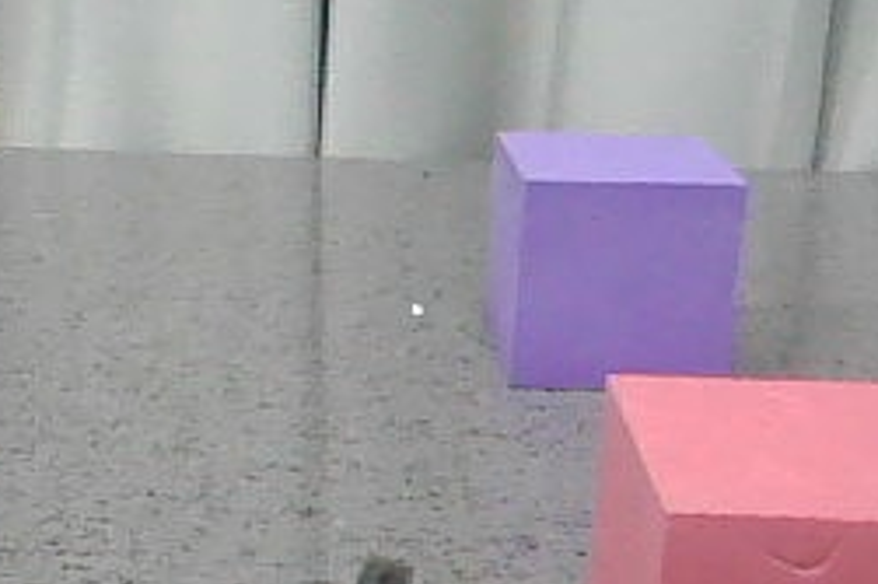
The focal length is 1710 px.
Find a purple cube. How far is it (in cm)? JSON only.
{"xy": [613, 232], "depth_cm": 45.9}
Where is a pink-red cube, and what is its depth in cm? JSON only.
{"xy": [816, 564], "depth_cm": 26.1}
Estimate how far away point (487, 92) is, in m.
0.739
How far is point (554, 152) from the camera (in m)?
0.489
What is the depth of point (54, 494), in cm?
39.7
